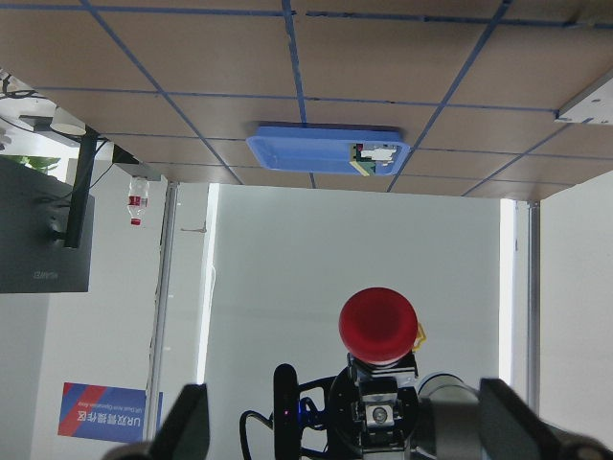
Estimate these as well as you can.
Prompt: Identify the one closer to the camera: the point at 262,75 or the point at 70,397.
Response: The point at 262,75

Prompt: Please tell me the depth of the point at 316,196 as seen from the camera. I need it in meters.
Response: Around 2.67 m

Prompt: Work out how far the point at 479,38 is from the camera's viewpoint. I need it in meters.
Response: Around 0.55 m

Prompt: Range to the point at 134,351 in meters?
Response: Around 2.63 m

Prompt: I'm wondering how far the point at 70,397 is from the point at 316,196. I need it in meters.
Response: Around 1.87 m

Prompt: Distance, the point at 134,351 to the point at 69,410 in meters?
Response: Around 0.51 m

